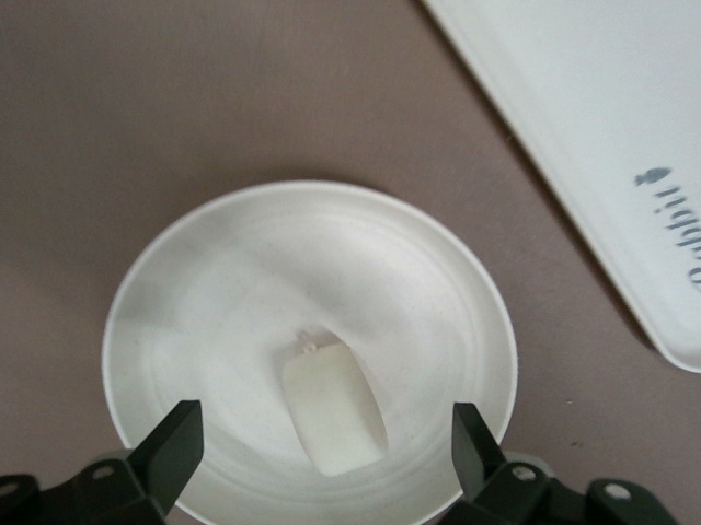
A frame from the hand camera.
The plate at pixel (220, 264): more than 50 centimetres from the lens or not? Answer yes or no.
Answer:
No.
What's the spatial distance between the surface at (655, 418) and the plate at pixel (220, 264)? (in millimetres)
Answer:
255 millimetres.
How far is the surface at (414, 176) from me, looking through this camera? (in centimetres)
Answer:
20.2 centimetres.
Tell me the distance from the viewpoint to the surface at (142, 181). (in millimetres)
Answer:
201 millimetres.
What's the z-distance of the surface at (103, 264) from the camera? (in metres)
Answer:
0.212 metres.
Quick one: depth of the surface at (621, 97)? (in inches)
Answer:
7.6 inches.
